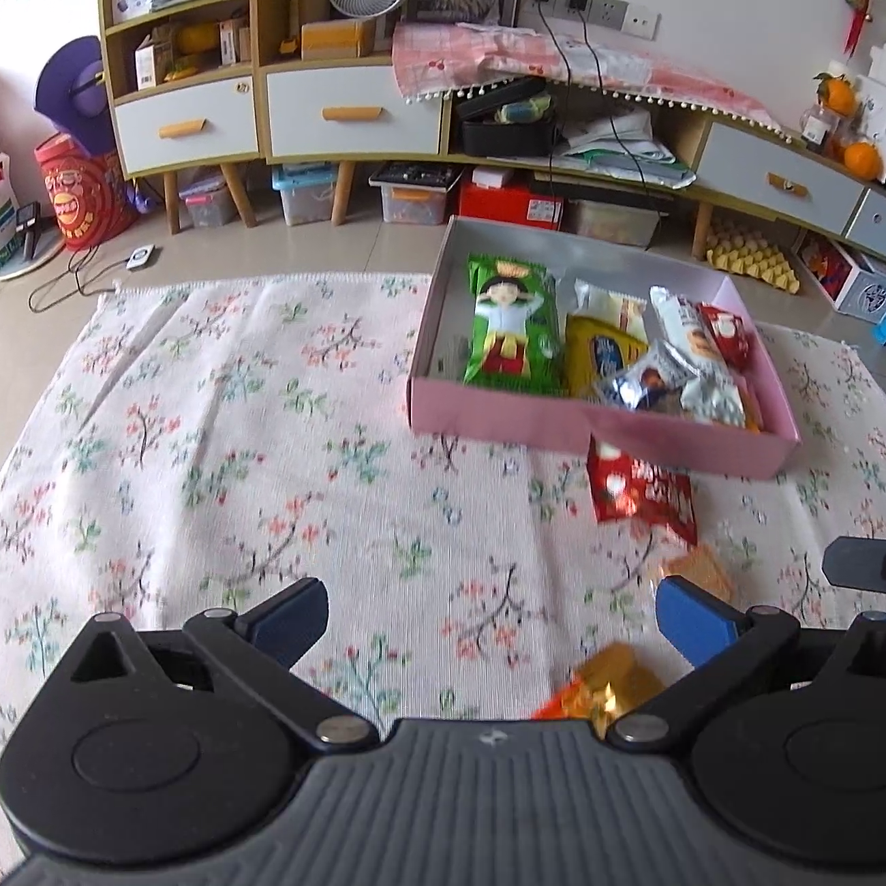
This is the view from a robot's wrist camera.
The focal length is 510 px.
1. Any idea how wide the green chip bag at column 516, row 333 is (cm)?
4.8
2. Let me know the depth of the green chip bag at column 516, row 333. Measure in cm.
26.7
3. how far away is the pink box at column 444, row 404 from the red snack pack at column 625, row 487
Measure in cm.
10.9
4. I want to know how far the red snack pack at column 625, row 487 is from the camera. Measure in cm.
26.9
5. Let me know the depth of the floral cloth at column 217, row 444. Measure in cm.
27.8
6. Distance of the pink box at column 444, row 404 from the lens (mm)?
280
